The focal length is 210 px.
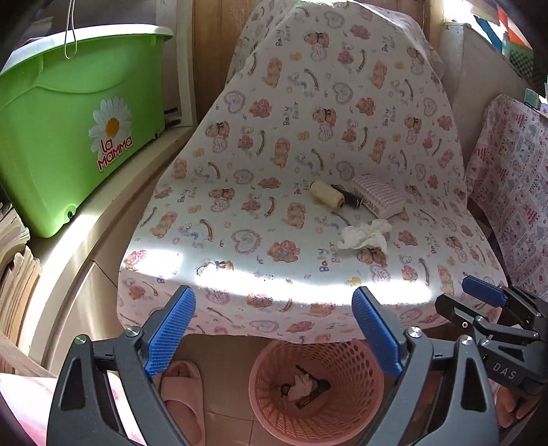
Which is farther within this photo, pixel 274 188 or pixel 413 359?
pixel 274 188

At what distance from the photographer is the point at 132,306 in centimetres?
22.4

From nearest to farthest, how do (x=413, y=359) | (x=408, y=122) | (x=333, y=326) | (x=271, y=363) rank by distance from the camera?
(x=413, y=359), (x=333, y=326), (x=408, y=122), (x=271, y=363)

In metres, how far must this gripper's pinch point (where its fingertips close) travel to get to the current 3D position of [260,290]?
0.06

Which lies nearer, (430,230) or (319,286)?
(319,286)

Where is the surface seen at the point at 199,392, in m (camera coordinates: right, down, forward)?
(-0.183, 0.412, 0.390)

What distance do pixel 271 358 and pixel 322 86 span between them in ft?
1.59

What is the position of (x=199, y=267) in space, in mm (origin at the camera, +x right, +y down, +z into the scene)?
(-73, 39, 201)

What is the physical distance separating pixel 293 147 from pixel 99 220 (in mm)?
314

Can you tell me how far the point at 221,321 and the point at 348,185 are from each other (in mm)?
275

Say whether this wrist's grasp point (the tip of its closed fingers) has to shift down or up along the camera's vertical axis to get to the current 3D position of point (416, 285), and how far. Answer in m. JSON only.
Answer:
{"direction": "down", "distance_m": 0.027}

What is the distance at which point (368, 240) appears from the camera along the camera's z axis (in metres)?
0.22

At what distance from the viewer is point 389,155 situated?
0.32 m

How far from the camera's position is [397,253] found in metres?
0.22

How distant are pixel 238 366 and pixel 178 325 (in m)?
0.50

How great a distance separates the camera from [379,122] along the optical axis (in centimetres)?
28.2

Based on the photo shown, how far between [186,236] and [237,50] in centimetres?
46.5

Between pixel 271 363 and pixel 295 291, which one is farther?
pixel 271 363

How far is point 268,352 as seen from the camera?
324 millimetres

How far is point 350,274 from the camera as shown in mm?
201

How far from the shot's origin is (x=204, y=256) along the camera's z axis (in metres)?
0.21

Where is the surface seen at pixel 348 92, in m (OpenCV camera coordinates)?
(0.117, -0.211, 0.260)

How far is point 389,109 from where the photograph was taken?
0.878ft

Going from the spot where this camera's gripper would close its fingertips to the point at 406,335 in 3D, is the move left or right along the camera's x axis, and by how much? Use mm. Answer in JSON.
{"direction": "right", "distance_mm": 53}

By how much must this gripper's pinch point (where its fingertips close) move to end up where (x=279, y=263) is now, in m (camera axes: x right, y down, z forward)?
(0.007, -0.001, 0.079)

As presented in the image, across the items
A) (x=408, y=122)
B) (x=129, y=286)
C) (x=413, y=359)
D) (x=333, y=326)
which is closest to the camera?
(x=413, y=359)

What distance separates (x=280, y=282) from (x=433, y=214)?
292 millimetres
